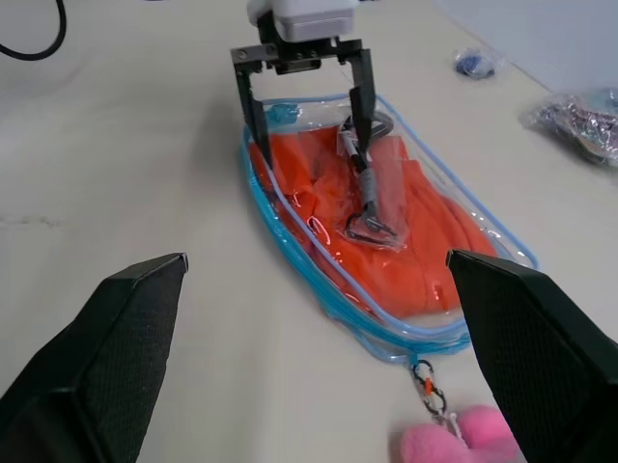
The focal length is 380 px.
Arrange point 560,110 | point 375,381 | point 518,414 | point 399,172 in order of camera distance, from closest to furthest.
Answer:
1. point 518,414
2. point 375,381
3. point 399,172
4. point 560,110

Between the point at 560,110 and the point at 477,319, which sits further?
the point at 560,110

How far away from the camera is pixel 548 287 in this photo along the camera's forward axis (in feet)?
0.231

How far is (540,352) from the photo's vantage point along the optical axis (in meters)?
0.065

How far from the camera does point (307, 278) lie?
258 millimetres

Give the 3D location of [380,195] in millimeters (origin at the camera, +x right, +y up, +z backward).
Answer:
(61, 28, -299)

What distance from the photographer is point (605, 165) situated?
504 millimetres

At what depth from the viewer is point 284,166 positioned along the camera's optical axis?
0.303 m

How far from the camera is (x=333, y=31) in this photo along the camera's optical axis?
22.0 centimetres

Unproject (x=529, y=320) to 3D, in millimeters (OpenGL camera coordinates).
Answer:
(40, -16, -67)

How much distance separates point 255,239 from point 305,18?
152mm

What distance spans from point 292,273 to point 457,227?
0.146 m

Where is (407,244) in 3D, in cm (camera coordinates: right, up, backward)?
(7.8, -1.0, -28.6)

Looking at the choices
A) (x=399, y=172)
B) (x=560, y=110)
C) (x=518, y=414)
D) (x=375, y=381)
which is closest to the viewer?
(x=518, y=414)

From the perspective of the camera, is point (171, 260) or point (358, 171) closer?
point (171, 260)

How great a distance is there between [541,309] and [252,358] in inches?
7.60

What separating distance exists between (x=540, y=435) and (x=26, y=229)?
0.299 m

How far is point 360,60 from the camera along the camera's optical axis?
267 millimetres

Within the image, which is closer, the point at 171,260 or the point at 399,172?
the point at 171,260

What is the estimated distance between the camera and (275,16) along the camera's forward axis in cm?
21.2

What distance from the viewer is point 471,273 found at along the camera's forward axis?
91 millimetres
